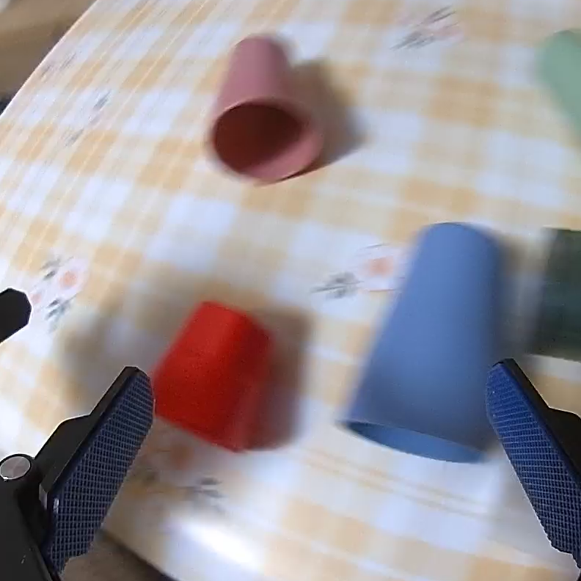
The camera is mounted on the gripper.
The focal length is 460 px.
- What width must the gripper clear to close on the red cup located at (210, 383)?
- Close to 5.5 centimetres.
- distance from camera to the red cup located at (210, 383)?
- About 20.4 centimetres.
